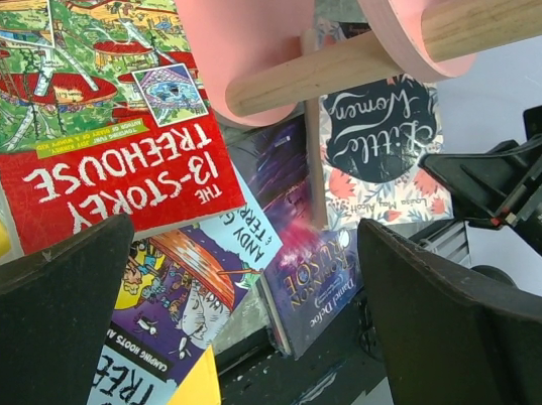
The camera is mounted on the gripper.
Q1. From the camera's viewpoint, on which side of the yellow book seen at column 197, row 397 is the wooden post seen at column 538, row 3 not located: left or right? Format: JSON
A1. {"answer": "left"}

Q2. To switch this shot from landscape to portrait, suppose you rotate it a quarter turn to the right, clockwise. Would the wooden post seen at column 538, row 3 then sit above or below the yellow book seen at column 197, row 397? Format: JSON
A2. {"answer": "below"}

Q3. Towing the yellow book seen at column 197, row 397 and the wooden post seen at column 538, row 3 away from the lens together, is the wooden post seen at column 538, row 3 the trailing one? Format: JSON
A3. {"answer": "yes"}

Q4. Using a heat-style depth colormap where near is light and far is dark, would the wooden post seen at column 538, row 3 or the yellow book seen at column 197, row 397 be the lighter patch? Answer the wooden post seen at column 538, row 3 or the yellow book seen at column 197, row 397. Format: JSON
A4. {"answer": "the wooden post"}

